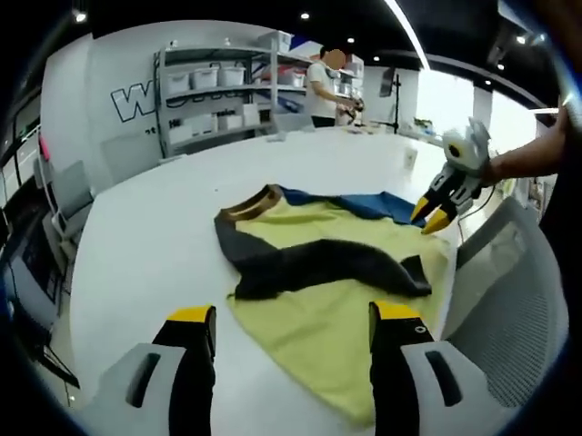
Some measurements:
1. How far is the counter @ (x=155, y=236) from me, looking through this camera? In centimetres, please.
Around 34.0 centimetres
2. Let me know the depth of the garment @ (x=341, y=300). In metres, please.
Around 0.232 metres
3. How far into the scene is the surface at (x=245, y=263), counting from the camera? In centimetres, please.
Around 25.7 centimetres
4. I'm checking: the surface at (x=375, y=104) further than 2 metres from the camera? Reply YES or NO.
YES
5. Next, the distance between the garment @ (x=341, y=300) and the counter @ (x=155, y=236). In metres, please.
Around 0.386 metres
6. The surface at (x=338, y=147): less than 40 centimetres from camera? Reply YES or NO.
NO
